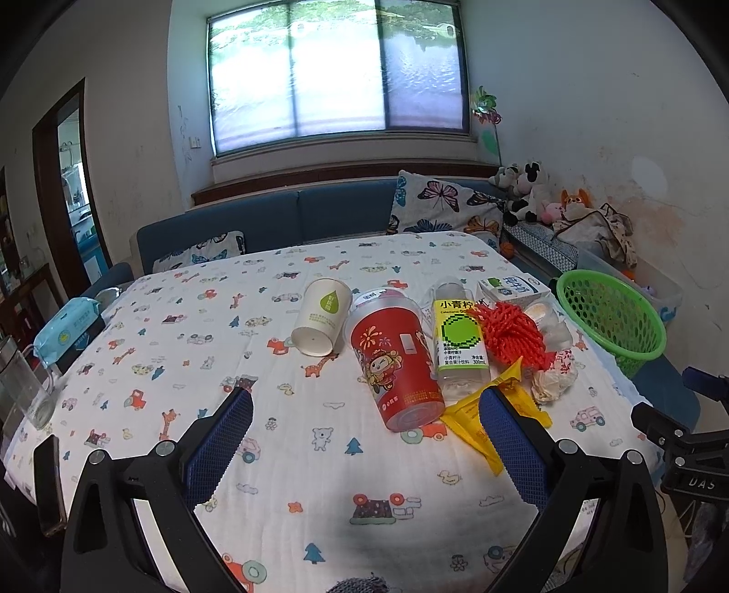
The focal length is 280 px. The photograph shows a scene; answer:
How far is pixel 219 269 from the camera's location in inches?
24.15

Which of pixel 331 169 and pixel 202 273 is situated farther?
pixel 331 169

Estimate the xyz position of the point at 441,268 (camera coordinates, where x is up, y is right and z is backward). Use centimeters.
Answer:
(8.3, 15.4, -53.6)

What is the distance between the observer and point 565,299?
1.302ft

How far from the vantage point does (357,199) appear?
4.372ft

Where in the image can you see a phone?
(48,486)

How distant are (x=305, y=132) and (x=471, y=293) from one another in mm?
1983

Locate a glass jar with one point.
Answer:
[21,388]

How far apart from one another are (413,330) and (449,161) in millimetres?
1802

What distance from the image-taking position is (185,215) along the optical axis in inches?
50.44

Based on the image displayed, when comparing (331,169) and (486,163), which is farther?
(486,163)

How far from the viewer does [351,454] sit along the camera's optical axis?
0.231 metres

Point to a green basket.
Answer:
(611, 315)

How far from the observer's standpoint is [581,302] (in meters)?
0.497

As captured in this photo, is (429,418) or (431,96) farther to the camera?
(431,96)

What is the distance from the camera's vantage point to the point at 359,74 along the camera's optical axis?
5.137 feet

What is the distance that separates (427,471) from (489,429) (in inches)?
5.69

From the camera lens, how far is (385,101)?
1707 millimetres

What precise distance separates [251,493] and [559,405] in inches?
12.82

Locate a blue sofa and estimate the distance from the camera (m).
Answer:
(296, 219), 1.351 m

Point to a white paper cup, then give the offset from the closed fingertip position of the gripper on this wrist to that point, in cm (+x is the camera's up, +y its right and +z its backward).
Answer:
[321,317], offset (2.6, -4.8, -19.3)

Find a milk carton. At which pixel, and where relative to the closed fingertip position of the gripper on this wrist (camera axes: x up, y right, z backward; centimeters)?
[513, 288], offset (6.8, 22.2, -24.3)

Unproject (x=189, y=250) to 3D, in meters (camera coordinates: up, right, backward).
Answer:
(0.315, -0.921, -1.254)
